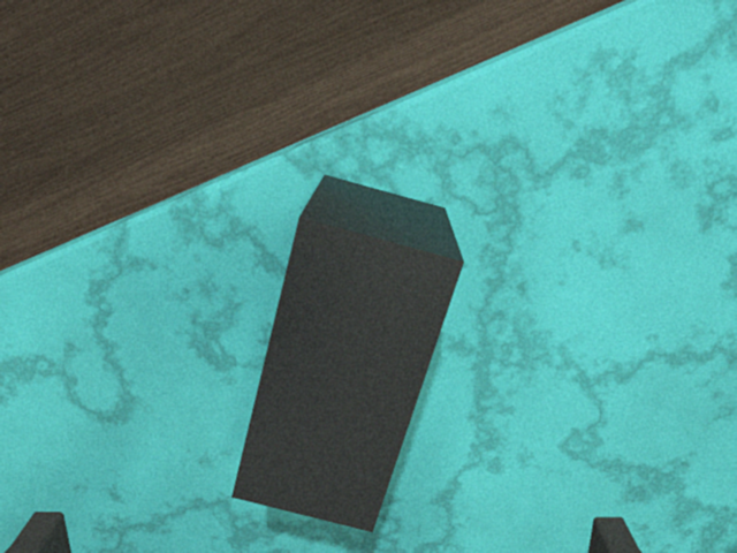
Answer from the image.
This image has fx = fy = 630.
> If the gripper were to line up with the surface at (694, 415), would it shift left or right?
right
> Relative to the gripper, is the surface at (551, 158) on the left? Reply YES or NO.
NO.
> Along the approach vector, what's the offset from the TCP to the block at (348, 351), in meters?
0.045
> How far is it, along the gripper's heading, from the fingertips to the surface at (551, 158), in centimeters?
10.3
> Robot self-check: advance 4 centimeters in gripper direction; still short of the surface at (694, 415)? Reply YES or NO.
YES.
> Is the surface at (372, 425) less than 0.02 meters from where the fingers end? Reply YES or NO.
NO.
